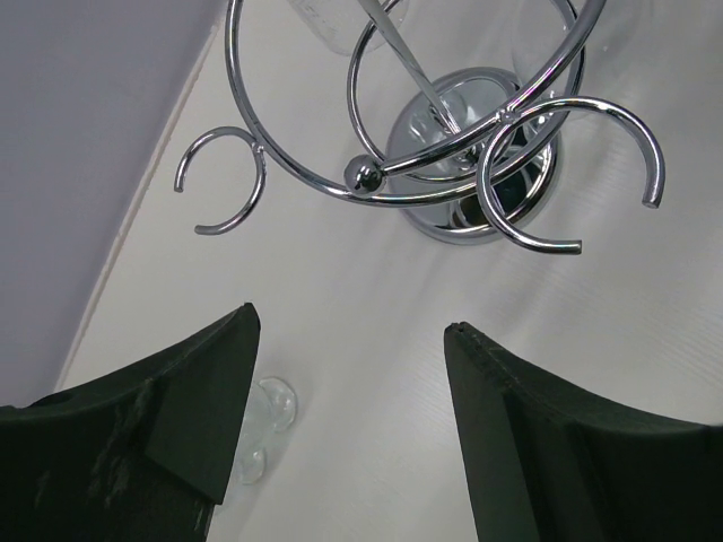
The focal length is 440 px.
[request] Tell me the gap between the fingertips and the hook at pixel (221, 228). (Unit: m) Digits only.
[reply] 0.073
